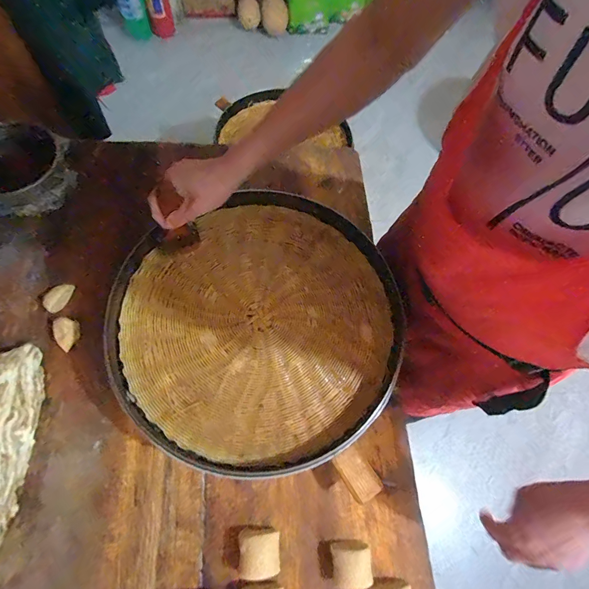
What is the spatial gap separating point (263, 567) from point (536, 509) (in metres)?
0.357

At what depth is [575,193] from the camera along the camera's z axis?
8.24 inches

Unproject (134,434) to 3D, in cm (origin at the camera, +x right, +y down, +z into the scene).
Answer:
(-25.2, 22.1, 55.6)

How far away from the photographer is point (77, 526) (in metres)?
0.508

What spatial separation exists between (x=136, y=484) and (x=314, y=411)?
0.959 feet

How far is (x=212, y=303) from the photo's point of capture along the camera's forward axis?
58.2cm

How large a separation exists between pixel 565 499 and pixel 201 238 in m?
0.611

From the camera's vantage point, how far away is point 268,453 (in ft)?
1.634

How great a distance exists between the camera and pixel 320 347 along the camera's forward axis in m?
0.574

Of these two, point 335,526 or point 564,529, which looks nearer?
point 564,529

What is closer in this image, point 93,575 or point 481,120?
point 481,120

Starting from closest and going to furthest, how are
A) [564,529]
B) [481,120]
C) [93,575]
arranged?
1. [481,120]
2. [564,529]
3. [93,575]

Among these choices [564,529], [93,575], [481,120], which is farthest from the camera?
[93,575]

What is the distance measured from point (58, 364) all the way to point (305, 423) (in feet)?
1.366

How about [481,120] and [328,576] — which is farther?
[328,576]

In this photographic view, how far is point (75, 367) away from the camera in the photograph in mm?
588

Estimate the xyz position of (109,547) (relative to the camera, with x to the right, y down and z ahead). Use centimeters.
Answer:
(-26.1, 35.8, 49.9)

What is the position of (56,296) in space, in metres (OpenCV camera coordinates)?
(-0.407, 0.004, 0.606)

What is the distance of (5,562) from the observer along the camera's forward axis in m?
0.479

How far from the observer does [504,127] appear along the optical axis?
0.257m

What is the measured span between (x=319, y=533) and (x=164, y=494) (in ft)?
0.781

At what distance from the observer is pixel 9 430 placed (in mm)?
510

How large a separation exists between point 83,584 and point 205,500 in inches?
7.18
